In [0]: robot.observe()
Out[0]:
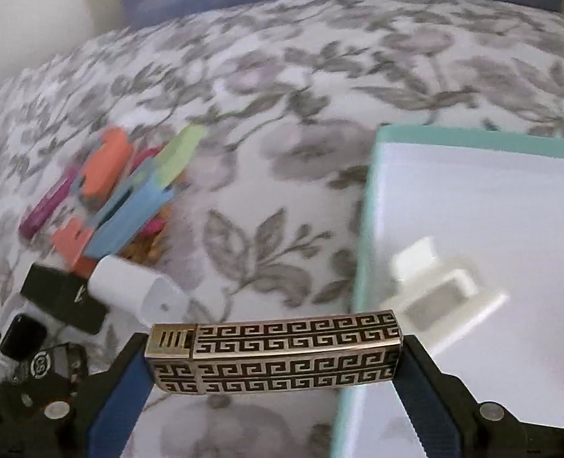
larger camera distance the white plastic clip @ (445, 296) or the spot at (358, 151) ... spot at (358, 151)
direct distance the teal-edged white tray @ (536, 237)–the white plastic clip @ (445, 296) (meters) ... 0.08
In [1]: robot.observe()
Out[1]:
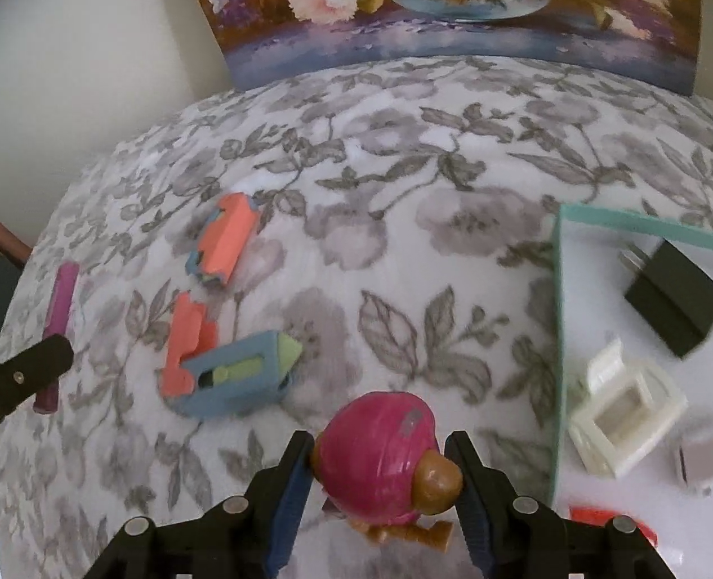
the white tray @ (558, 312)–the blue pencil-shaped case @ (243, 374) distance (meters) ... 0.16
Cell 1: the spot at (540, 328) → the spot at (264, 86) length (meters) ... 0.43
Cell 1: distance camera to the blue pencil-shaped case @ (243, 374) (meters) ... 0.17
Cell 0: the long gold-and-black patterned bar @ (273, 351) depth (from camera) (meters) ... 0.10
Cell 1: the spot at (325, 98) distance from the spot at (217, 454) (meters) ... 0.34
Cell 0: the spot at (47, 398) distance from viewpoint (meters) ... 0.13
